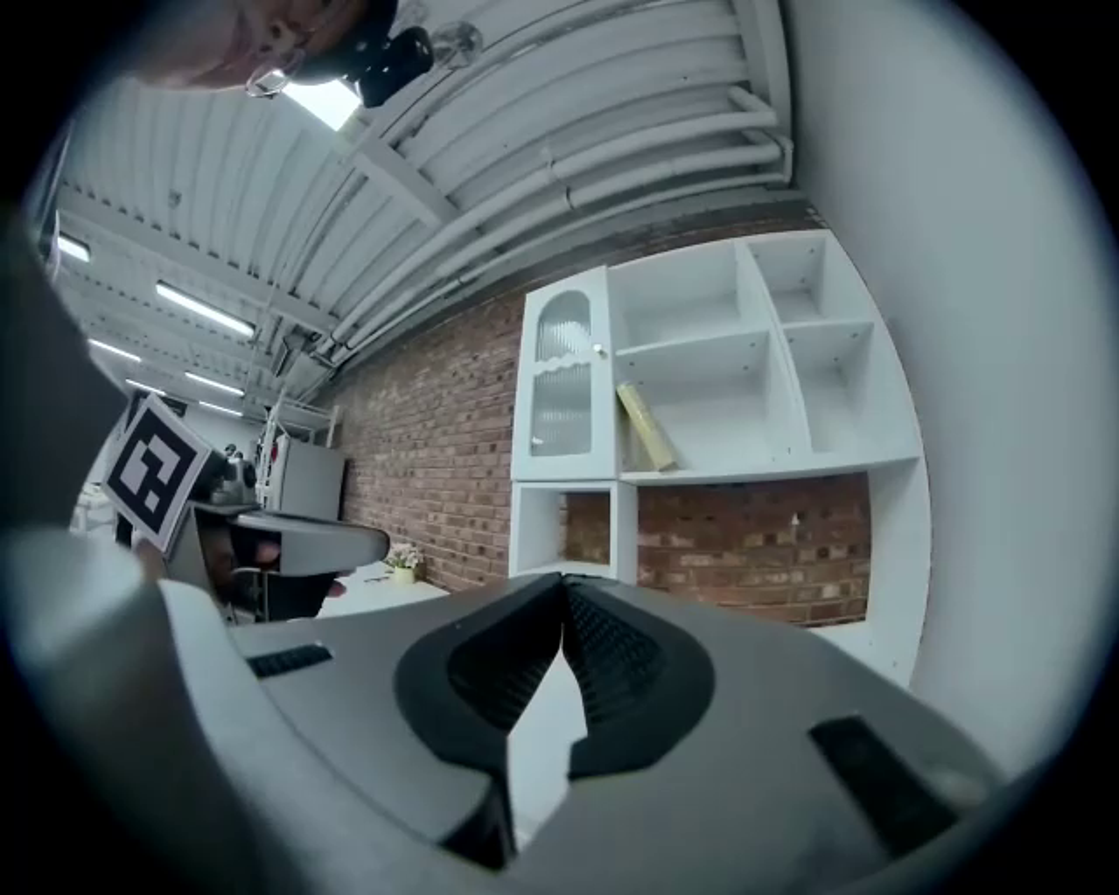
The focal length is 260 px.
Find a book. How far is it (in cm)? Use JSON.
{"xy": [647, 427], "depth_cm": 57.1}
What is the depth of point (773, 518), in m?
0.655
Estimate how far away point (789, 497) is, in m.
0.644
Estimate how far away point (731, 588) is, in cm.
66.5
